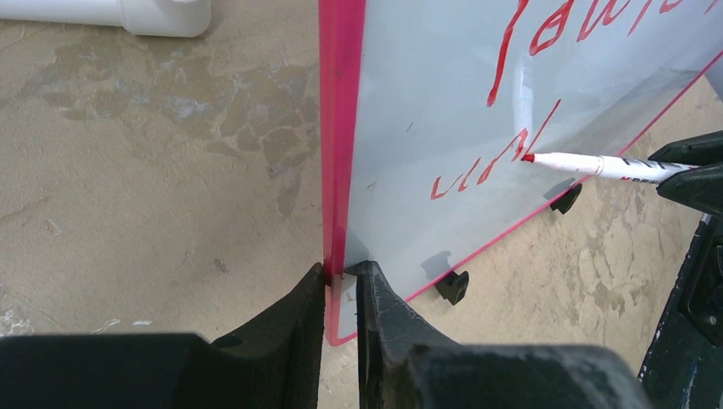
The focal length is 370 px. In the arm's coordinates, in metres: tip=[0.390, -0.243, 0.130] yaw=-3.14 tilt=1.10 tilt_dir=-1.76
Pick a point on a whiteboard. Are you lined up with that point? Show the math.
Whiteboard: pixel (471, 83)
Going straight down, the gripper lands at: (347, 267)
Offset right in the picture ≈ 0.010 m
Offset up in the picture ≈ 0.044 m
Picture right, in the arm's axes = (cos(yaw), sin(yaw)) = (cos(-3.14), sin(-3.14)) = (-1.000, -0.002)
Picture up, in the arm's axes = (-sin(yaw), cos(yaw)) = (0.002, -1.000)
Move = offset right × picture right + offset up × picture up = 0.010 × (-1.000, -0.002) + 0.044 × (0.002, -1.000) = (-0.010, -0.044) m
New position = tip + move = (0.390, -0.243) + (-0.010, -0.044) = (0.380, -0.287) m
Length of the move = √((-0.010)² + (-0.044)²) = 0.045 m
Lined up (within 0.02 m)? 0.045 ≥ 0.02, so no
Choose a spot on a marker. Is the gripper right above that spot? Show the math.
Marker: pixel (606, 166)
Going straight down, the gripper lands at: (347, 267)
Offset right in the picture ≈ 0.110 m
Offset up in the picture ≈ 0.046 m
Picture right, in the arm's axes = (cos(yaw), sin(yaw)) = (cos(-3.14), sin(-3.14)) = (-1.000, -0.002)
Picture up, in the arm's axes = (-sin(yaw), cos(yaw)) = (0.002, -1.000)
Move = offset right × picture right + offset up × picture up = 0.110 × (-1.000, -0.002) + 0.046 × (0.002, -1.000) = (-0.110, -0.046) m
New position = tip + move = (0.390, -0.243) + (-0.110, -0.046) = (0.280, -0.289) m
Length of the move = √((-0.110)² + (-0.046)²) = 0.119 m
Lined up (within 0.02 m)? 0.119 ≥ 0.02, so no
